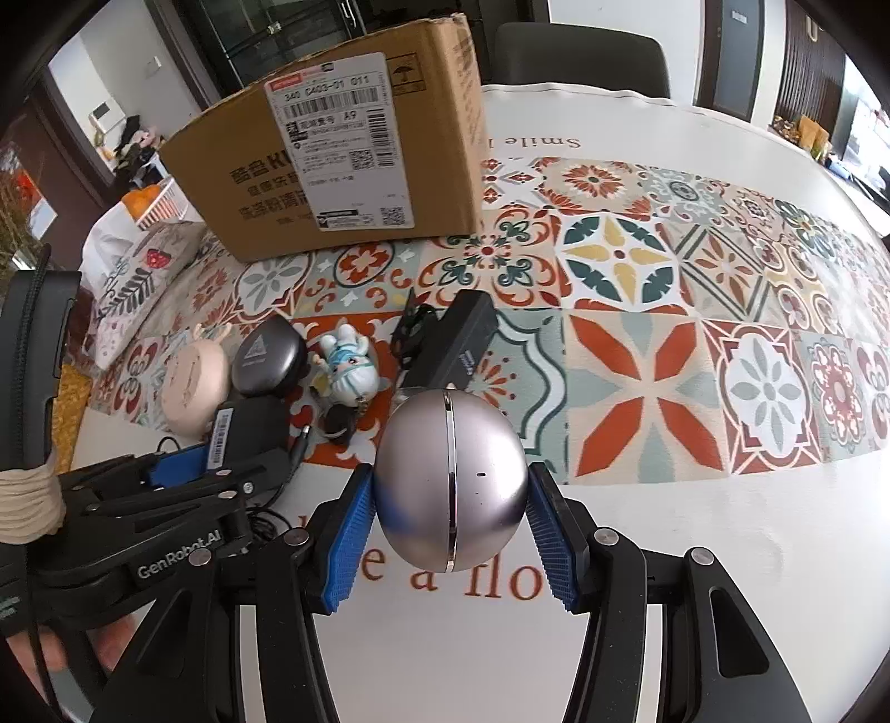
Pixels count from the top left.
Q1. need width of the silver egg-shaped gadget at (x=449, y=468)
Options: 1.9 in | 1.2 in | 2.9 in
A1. 1.9 in

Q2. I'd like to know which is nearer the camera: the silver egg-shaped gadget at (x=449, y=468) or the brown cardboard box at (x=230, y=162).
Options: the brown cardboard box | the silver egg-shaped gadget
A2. the silver egg-shaped gadget

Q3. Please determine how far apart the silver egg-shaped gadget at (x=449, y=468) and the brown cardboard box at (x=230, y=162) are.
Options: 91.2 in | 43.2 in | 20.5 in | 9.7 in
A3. 9.7 in

